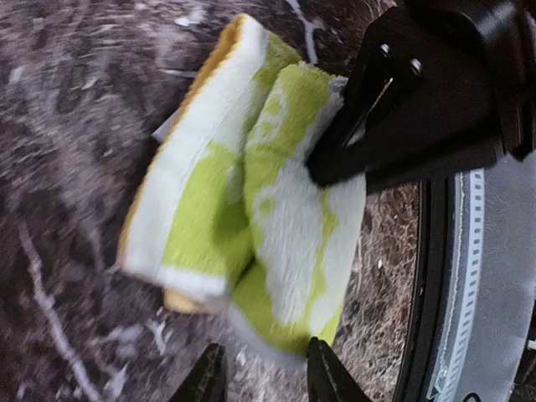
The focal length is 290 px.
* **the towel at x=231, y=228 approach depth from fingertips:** 3.1 cm
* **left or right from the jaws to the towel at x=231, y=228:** Left
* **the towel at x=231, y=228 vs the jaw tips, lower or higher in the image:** Higher
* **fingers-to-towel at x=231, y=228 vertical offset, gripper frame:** 3.4 cm up
